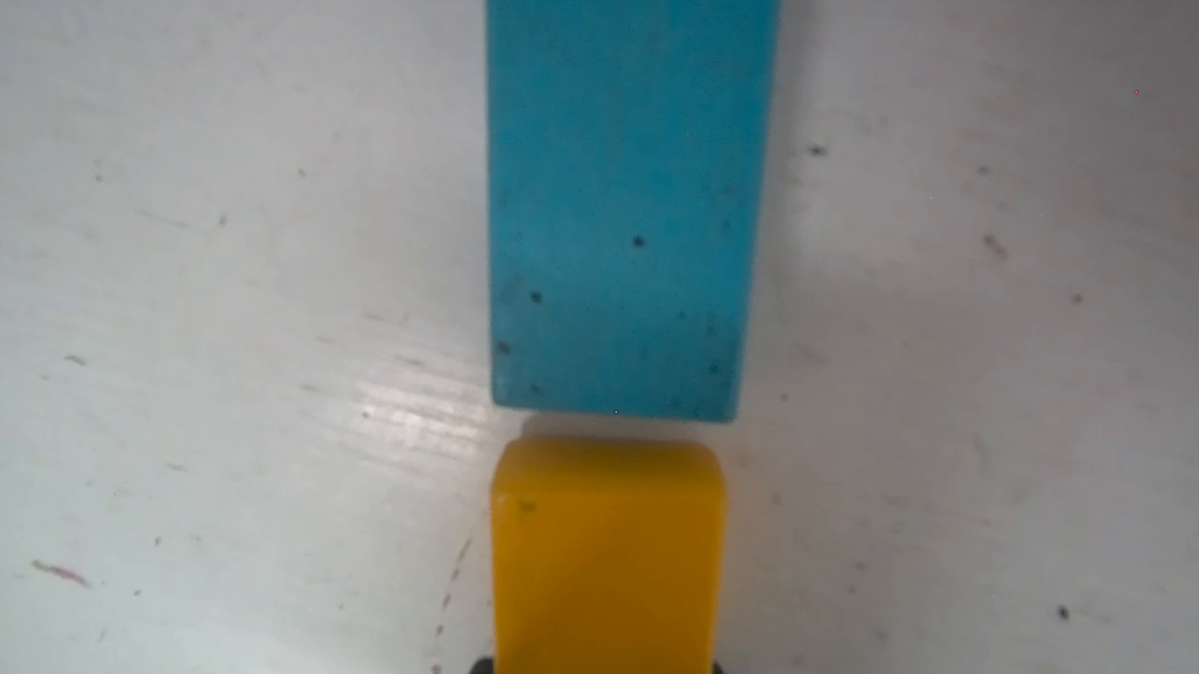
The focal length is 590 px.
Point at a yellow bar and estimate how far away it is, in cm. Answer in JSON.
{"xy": [608, 512], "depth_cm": 7.3}
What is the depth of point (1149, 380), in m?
0.076
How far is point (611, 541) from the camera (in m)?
0.074
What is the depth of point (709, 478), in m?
0.074
